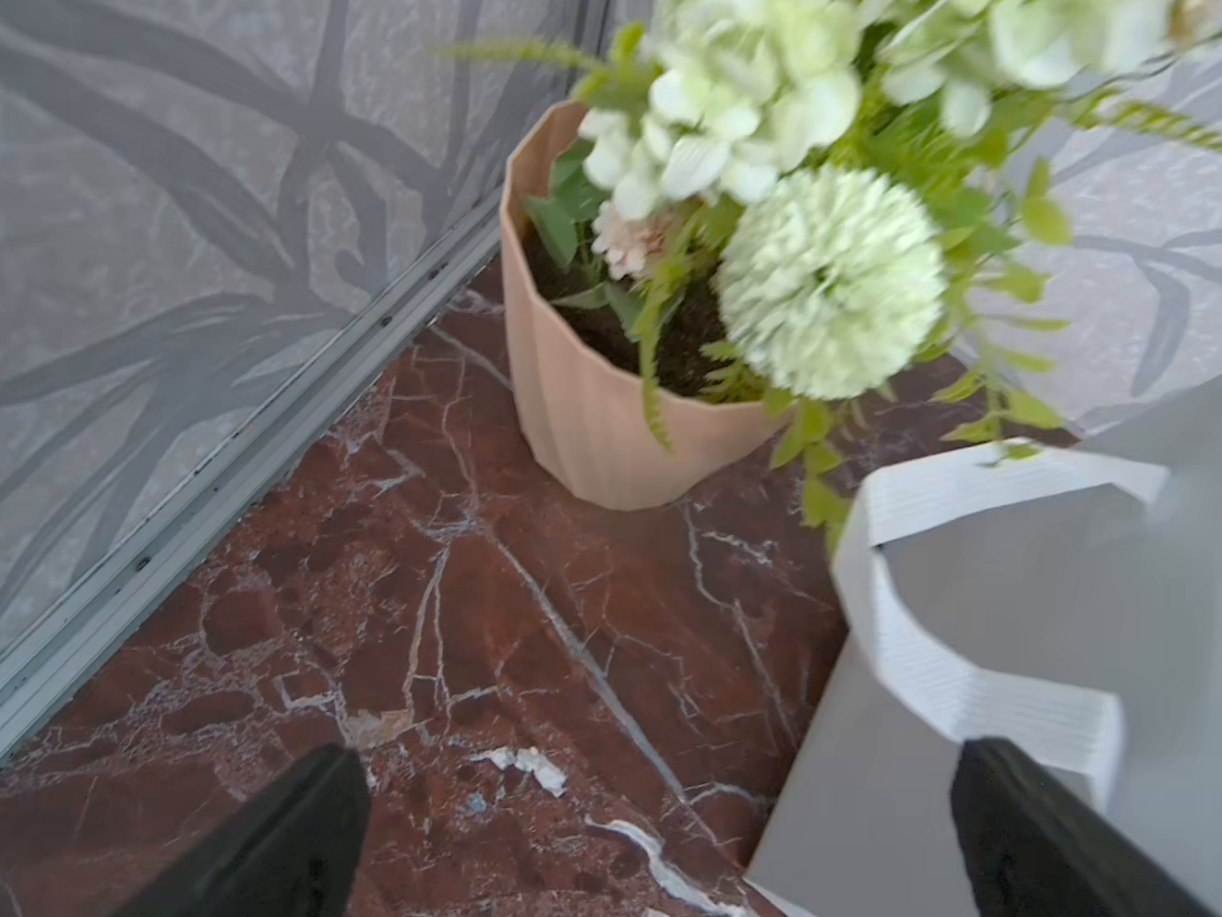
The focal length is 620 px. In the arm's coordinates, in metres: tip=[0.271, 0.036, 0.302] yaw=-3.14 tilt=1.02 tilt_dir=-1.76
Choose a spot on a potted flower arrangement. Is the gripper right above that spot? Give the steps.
Potted flower arrangement: pixel (598, 406)
Where the gripper would land: (502, 791)
Offset right in the picture: about 0.014 m
Offset up in the picture: about 0.146 m
Picture right, in the arm's axes = (cos(yaw), sin(yaw)) = (cos(-3.14), sin(-3.14)) = (-1.000, -0.002)
Picture up, in the arm's axes = (-sin(yaw), cos(yaw)) = (0.002, -1.000)
Move = offset right * picture right + offset up * picture up = 0.014 * (-1.000, -0.002) + 0.146 * (0.002, -1.000) = (-0.014, -0.146) m
New position = tip + move = (0.271, 0.036) + (-0.014, -0.146) = (0.257, -0.110) m
Length of the move = sqrt((-0.014)^2 + (-0.146)^2) = 0.147 m
Lined up (within 0.02 m)? 0.147 >= 0.02, so no
